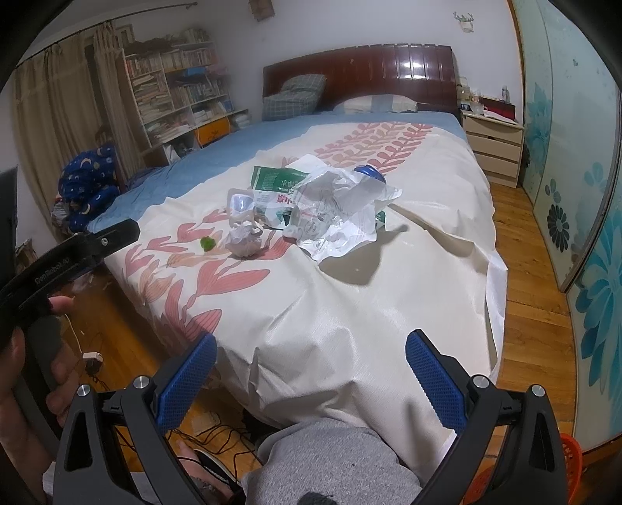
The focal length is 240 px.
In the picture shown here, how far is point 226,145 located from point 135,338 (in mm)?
1255

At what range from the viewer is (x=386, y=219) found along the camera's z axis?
1.016 ft

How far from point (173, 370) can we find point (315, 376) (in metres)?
0.12

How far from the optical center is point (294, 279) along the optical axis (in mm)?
237

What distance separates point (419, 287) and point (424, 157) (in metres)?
0.50

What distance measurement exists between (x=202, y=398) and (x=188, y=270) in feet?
1.84

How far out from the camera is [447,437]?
11.8 cm

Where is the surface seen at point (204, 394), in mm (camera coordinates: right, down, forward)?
(-341, 409, 638)

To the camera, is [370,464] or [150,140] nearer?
[370,464]

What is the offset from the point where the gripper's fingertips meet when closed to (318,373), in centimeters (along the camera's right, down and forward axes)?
(0.5, 4.4, 3.9)

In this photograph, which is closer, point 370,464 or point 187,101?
point 370,464

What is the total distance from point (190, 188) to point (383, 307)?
32.67 inches

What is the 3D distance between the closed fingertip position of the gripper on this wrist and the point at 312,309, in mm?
71

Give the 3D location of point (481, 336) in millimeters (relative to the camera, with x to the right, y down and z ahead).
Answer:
(153, 62, 167)

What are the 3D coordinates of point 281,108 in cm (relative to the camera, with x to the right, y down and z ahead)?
(-24.0, -129.7, 164.4)

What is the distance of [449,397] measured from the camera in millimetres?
68

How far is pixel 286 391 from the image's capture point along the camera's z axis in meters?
0.18

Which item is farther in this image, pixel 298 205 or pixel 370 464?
pixel 298 205

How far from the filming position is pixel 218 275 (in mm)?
267

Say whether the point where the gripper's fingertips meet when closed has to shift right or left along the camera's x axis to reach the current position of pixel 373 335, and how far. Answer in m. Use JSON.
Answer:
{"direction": "right", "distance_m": 0.048}

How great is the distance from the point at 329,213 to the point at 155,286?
10.19 inches

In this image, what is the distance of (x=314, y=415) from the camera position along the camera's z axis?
0.587ft

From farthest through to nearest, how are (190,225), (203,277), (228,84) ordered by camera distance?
(228,84)
(190,225)
(203,277)

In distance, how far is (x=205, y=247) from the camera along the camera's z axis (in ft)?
1.28

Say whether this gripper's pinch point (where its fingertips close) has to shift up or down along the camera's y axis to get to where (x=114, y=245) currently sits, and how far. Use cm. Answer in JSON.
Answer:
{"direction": "up", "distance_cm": 5.2}

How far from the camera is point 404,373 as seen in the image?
154mm

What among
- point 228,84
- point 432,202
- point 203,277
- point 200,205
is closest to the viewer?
point 203,277
